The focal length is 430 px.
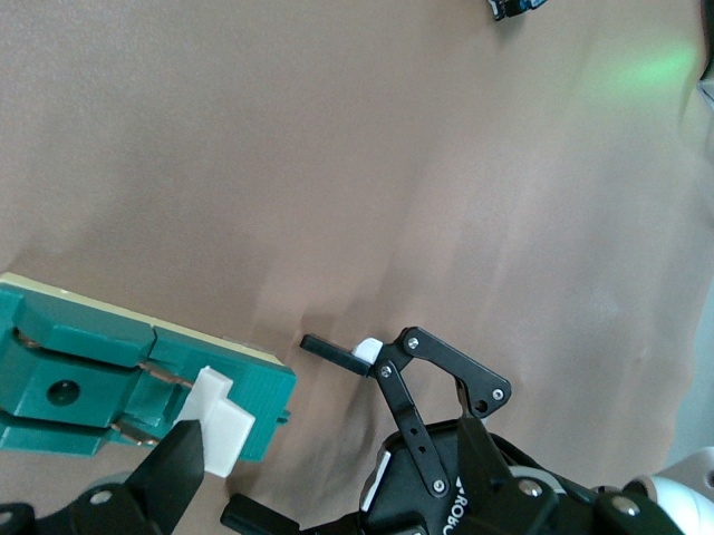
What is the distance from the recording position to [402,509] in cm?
19.6

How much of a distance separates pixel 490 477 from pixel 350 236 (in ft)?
0.48

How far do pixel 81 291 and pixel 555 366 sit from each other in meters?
0.34

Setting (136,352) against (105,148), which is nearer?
(136,352)

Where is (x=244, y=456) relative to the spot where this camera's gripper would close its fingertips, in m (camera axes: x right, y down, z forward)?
(-0.038, 0.019, 0.017)

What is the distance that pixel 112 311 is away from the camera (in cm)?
16.6

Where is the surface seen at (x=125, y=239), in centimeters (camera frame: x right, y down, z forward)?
(-9.6, -1.2, 17.6)

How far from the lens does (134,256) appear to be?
0.18m

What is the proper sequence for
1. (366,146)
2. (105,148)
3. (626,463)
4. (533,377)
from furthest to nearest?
(626,463) → (533,377) → (366,146) → (105,148)

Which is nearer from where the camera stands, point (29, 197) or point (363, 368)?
point (29, 197)

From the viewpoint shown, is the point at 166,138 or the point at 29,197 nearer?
the point at 29,197

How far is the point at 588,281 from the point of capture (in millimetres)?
371

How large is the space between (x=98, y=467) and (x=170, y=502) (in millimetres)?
81

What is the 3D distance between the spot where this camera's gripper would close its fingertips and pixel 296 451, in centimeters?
8.6

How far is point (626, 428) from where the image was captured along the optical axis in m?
0.45

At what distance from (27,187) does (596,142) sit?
1.229 ft

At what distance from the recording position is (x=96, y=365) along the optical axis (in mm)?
138

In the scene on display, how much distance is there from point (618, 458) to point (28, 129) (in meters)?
0.55

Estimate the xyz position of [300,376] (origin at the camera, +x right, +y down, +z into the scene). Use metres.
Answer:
(-0.031, 0.057, 0.230)

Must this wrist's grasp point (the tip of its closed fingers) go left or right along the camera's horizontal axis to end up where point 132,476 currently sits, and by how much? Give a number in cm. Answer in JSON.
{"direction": "left", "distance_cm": 5.1}

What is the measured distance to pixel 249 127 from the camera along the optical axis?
0.646 feet

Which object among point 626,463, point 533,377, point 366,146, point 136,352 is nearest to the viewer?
point 136,352

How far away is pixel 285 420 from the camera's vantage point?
0.20 meters

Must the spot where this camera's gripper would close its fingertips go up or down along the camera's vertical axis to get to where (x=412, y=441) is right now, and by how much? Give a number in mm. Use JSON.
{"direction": "down", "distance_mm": 19}

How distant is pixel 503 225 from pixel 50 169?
25.8cm

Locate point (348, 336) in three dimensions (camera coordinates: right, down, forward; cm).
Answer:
(-0.6, 3.8, 24.3)

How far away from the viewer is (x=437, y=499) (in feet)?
0.64
